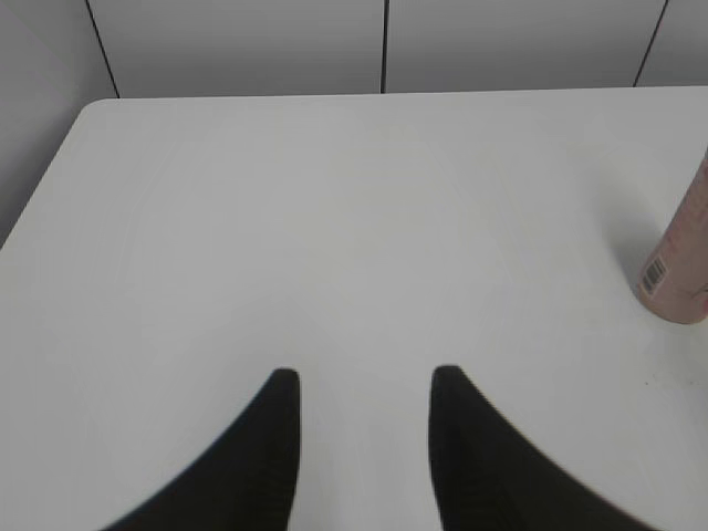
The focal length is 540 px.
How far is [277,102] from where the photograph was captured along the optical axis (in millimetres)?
653

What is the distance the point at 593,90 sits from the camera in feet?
2.20

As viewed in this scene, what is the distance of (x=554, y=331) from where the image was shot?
1.360 ft

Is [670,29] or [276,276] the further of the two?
[670,29]

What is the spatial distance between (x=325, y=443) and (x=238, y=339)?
10.6 centimetres

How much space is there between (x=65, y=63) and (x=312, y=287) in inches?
17.26

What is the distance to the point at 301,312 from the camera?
426 millimetres

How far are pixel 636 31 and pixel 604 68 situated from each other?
56 mm

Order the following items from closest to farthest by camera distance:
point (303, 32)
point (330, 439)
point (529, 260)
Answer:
point (330, 439) < point (529, 260) < point (303, 32)

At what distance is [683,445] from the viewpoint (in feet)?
1.15

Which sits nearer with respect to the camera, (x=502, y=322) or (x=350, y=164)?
(x=502, y=322)

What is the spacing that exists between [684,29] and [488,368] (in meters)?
0.60

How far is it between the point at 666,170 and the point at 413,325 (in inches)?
13.17

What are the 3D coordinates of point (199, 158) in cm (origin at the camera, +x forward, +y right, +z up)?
(57.1, -16.2, 9.3)

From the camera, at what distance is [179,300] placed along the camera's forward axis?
43.5 cm

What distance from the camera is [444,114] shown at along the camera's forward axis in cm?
63.5

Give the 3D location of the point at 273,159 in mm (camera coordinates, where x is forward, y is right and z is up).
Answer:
(571, -84, 92)

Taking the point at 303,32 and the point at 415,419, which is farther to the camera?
the point at 303,32

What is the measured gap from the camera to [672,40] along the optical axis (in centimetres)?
73.1

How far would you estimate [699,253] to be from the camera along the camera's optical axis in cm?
37.9

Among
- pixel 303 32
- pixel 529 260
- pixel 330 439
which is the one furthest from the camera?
pixel 303 32

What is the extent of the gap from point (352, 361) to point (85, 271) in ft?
0.79

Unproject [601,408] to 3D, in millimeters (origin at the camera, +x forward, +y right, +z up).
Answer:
(369, 166, -109)
